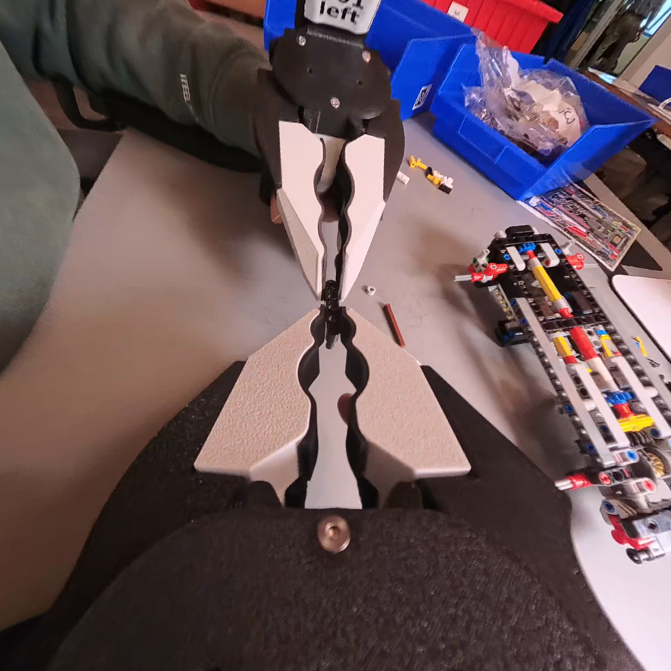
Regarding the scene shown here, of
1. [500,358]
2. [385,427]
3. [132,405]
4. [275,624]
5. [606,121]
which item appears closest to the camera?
[275,624]

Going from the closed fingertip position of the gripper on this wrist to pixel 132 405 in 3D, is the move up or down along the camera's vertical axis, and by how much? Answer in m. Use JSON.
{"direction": "down", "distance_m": 0.053}

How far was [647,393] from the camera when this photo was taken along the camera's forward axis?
0.187 m

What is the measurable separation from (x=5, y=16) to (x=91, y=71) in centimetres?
5.1

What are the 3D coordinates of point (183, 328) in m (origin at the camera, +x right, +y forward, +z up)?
(-0.099, 0.184, 0.004)

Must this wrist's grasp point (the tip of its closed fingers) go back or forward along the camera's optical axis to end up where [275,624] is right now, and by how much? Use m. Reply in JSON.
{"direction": "back", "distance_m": 0.113}

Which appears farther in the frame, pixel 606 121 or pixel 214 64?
pixel 606 121

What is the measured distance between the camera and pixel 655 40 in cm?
311.4

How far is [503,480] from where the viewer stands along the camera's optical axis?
0.202ft

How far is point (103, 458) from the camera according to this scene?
0.457ft

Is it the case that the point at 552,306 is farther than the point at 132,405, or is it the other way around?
the point at 552,306

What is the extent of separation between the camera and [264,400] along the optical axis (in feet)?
0.265

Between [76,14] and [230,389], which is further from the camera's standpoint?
[76,14]

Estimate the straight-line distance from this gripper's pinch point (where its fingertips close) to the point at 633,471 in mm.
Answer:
206

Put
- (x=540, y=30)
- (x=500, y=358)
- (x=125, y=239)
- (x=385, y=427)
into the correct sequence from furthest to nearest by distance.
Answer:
(x=540, y=30) > (x=500, y=358) > (x=125, y=239) > (x=385, y=427)

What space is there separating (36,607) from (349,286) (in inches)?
7.53

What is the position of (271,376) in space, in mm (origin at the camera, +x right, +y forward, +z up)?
(-20, 89, -13)

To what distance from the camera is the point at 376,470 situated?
0.234 ft

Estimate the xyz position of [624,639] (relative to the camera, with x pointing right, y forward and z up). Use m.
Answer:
(0.158, 0.154, -0.166)

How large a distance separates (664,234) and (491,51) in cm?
171.5

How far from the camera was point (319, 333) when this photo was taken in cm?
12.0

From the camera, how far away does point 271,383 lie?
86 millimetres

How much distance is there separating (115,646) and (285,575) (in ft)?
0.076

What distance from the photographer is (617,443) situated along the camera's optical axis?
17.1 centimetres

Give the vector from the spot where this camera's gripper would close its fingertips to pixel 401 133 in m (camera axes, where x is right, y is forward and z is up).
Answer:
(0.041, 0.024, 0.112)

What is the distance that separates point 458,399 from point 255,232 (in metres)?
0.224

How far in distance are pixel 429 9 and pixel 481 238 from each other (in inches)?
18.22
